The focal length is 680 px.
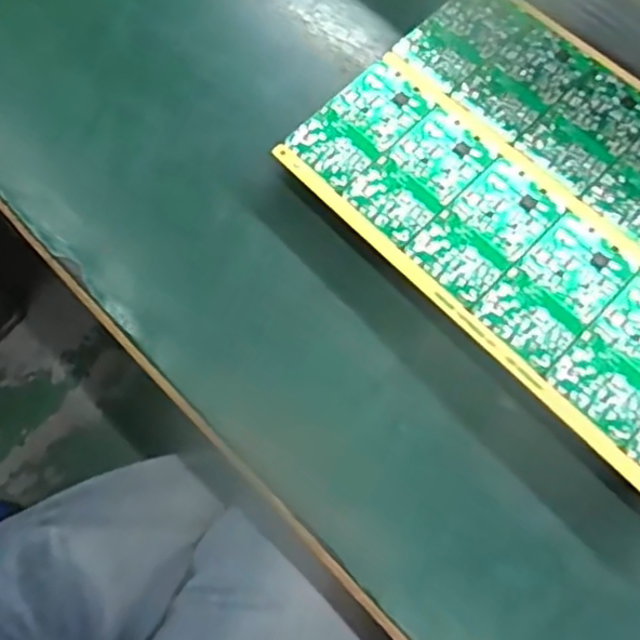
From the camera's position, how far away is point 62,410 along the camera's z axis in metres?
1.061

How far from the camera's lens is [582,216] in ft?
1.182

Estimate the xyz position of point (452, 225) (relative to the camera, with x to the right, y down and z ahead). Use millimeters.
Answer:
(63, -49, 350)

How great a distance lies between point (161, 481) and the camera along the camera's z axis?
0.531 metres

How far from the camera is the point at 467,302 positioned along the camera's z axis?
1.119 ft

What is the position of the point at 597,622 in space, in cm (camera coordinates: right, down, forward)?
(11.0, 12.1, 34.0)

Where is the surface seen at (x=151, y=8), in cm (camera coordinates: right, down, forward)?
(-10.2, -19.2, 38.4)

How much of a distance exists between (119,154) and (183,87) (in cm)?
5.7

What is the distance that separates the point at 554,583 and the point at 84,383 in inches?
34.37

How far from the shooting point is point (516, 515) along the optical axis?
0.345 m

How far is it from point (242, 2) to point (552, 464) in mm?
297

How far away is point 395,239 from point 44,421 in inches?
34.37

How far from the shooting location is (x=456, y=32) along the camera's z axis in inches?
14.92

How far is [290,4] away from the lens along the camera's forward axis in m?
0.398

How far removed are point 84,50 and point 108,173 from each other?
3.51 inches

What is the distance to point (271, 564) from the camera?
0.447 meters

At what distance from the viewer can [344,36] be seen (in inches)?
15.65

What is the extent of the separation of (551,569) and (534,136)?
20.1cm
